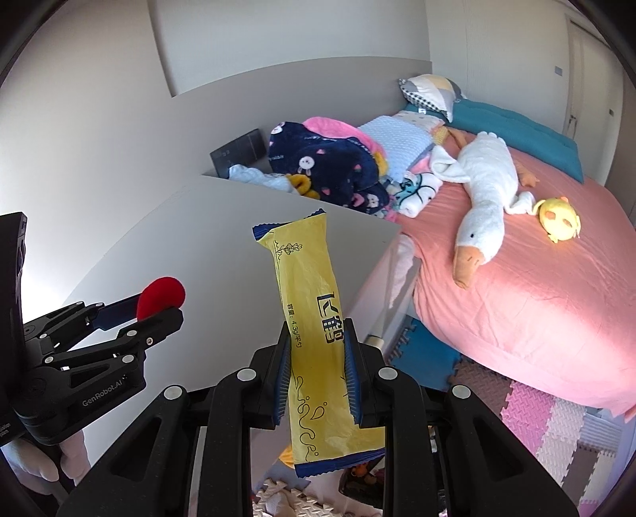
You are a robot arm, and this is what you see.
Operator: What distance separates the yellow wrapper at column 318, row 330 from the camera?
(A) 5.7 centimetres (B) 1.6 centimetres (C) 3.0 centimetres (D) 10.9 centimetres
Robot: D
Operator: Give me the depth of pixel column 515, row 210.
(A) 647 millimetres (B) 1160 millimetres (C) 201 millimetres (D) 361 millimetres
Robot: A
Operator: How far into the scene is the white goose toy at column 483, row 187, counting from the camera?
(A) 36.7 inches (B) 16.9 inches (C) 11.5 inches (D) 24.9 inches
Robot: D
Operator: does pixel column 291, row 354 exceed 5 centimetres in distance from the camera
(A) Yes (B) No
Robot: A
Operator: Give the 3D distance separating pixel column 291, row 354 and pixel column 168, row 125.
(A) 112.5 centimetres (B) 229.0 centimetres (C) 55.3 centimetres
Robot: C
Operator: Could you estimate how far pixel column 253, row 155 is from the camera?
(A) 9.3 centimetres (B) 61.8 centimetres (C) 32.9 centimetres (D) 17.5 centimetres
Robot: B
